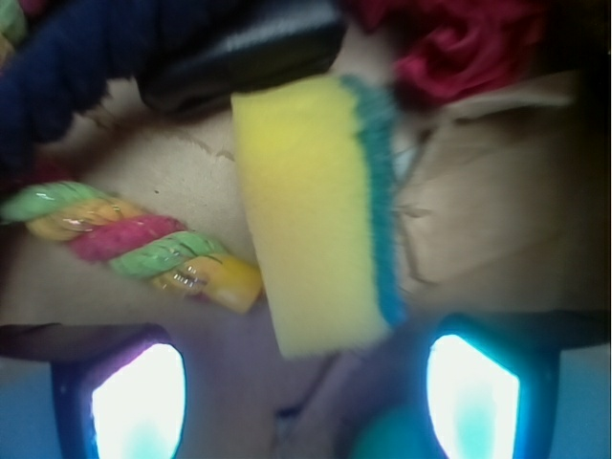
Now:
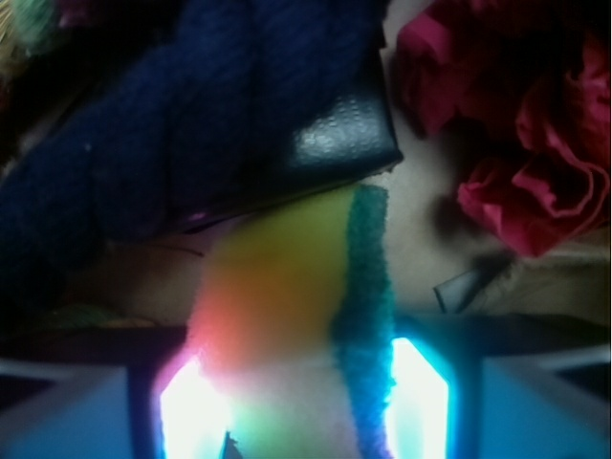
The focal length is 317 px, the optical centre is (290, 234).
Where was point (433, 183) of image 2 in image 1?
[383, 71]
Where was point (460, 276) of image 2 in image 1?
[408, 150]
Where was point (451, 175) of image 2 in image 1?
[397, 64]
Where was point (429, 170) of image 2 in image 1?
[378, 61]
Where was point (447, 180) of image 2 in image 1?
[393, 68]
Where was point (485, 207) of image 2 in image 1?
[414, 68]
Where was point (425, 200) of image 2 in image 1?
[375, 85]
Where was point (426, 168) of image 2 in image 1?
[374, 59]
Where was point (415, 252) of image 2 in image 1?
hidden
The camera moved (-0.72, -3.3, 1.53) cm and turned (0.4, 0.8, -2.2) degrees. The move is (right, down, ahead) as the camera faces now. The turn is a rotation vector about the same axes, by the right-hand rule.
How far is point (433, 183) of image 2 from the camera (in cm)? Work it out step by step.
In image 1: (383, 71)
Lens distortion: small
Without the rotation = (383, 71) rotated by (-0.4, -0.8, 2.2) degrees = (384, 78)
Shift in y = 78 − 183 = -105 px
Pixels from centre = 78 − 234 = -156 px
Depth = (focal length × move down − pixels from centre × move ahead) / shift = (317 × (-3.3) − (-156) × 1.53) / (-105) = (-1046.1 − (-238.68)) / (-105) = -807.42 / (-105) = 7.7 cm
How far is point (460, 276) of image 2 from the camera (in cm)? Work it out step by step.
In image 1: (408, 150)
Lens distortion: small
Without the rotation = (408, 150) rotated by (-0.4, -0.8, 2.2) degrees = (406, 157)
Shift in y = 157 − 276 = -119 px
Pixels from centre = 157 − 234 = -77 px
Depth = (focal length × move down − pixels from centre × move ahead) / shift = (317 × (-3.3) − (-77) × 1.53) / (-119) = (-1046.1 − (-117.81)) / (-119) = -928.29 / (-119) = 7.8 cm
